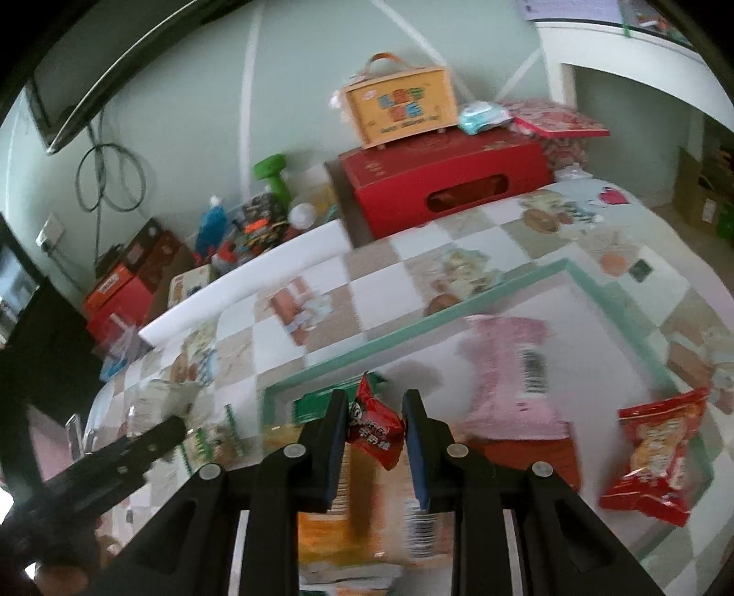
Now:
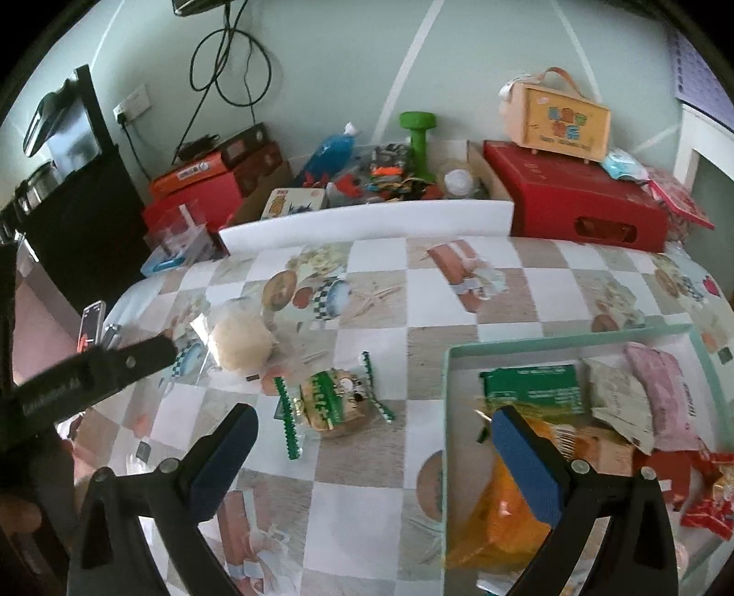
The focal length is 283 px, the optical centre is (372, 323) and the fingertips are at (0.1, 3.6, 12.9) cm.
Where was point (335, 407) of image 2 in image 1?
[207, 452]
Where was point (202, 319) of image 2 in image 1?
[132, 410]
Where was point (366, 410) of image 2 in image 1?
[228, 450]
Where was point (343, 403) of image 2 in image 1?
[211, 447]
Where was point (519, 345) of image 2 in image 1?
[327, 366]
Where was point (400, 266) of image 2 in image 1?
[250, 323]
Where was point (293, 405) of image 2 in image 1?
[189, 456]
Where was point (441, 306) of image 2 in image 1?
[278, 348]
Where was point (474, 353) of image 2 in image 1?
[289, 385]
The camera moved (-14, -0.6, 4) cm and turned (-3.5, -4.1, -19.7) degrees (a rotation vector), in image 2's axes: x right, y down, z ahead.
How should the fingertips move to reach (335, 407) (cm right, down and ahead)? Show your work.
Match in image 1: (207, 452)
Lens distortion: too large to triangulate
Depth ~ 18.6 cm
Right of the camera ~ -2.5 cm
Down from the camera ~ 5.7 cm
From the fingertips = (right, down, depth) - fingertips = (-2.5, 5.7, 18.6) - (0.1, 3.6, 12.9) = (-2.6, 2.1, 5.7) cm
Would closing now pinch that exact spot? no
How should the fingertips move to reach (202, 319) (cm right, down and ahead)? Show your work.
Match in image 1: (132, 410)
Lens distortion: too large to triangulate
Depth ~ 22.6 cm
Right of the camera ~ -15.5 cm
Down from the camera ~ -0.3 cm
From the fingertips = (right, down, depth) - fingertips = (-15.5, -0.3, 22.6) - (0.1, 3.6, 12.9) = (-15.6, -3.9, 9.7) cm
Would closing now pinch that exact spot? no
